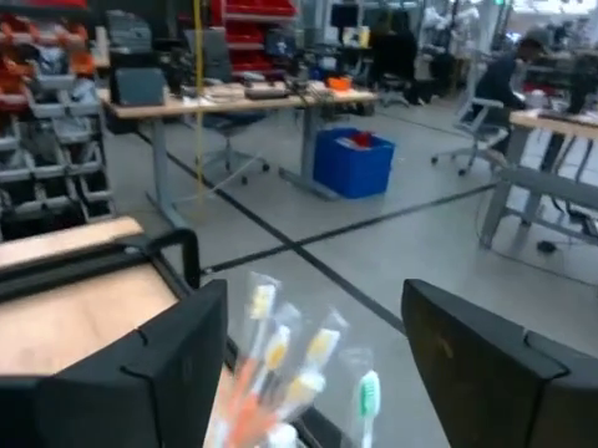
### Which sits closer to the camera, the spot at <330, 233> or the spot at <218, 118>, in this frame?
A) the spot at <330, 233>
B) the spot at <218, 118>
A

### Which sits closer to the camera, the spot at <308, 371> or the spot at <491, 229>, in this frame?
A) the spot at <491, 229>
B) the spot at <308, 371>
B

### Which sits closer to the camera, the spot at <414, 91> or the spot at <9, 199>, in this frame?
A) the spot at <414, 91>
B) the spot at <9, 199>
B

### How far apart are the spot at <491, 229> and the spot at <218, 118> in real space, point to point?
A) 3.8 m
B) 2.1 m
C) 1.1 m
B

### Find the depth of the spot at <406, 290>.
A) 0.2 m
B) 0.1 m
B

